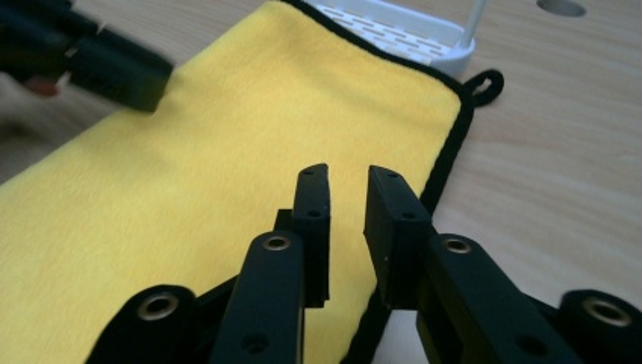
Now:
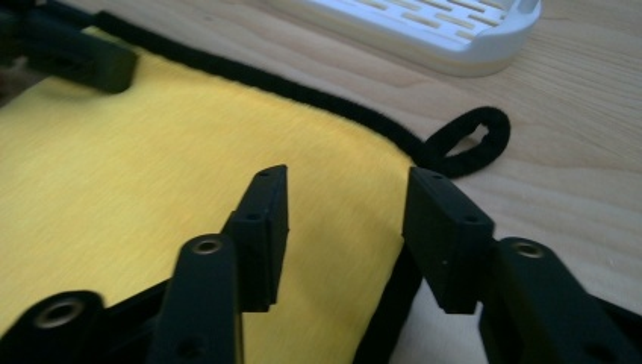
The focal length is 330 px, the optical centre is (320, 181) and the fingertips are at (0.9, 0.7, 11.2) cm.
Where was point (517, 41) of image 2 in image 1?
[460, 66]
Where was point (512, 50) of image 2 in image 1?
[457, 72]
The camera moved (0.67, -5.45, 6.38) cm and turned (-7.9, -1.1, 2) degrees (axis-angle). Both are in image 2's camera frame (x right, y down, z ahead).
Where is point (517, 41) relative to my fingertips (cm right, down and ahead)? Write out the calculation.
Same point in image 1: (460, 66)
Lens distortion: small
Without the rotation = (460, 66) rotated by (7.9, 1.1, -2) degrees = (471, 5)
Shift in x = 471 - 517 = -46 px
Pixels from centre = 471 - 320 = 151 px
Depth = (focal length · move right - pixels from centre · move ahead) / shift = (330 · 0.67 - 151 · 6.38) / (-46) = (221.1 - 963.38) / (-46) = -742.28 / (-46) = 16.1 cm
Right of the camera = (x - centre x) · depth / focal length = (517 - 320) · 16.1 / 330 = 9.6 cm
Down from the camera = (y - centre y) · depth / focal length = (41 - 181) · 16.1 / 330 = -6.8 cm
From the fingertips = (right, down, depth) - fingertips = (9.6, -6.8, 16.1) - (0.9, 0.7, 11.2) = (8.7, -7.5, 4.9) cm
Between the fingers? no
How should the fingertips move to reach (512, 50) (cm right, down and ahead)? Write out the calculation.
Same point in image 1: (457, 72)
Lens distortion: small
Without the rotation = (457, 72) rotated by (7.9, 1.1, -2) degrees = (468, 12)
Shift in x = 468 - 512 = -44 px
Pixels from centre = 468 - 320 = 148 px
Depth = (focal length · move right - pixels from centre · move ahead) / shift = (330 · 0.67 - 148 · 6.38) / (-44) = (221.1 - 944.24) / (-44) = -723.14 / (-44) = 16.4 cm
Right of the camera = (x - centre x) · depth / focal length = (512 - 320) · 16.4 / 330 = 9.5 cm
Down from the camera = (y - centre y) · depth / focal length = (50 - 181) · 16.4 / 330 = -6.5 cm
From the fingertips = (right, down, depth) - fingertips = (9.5, -6.5, 16.4) - (0.9, 0.7, 11.2) = (8.6, -7.2, 5.2) cm
Between the fingers? no
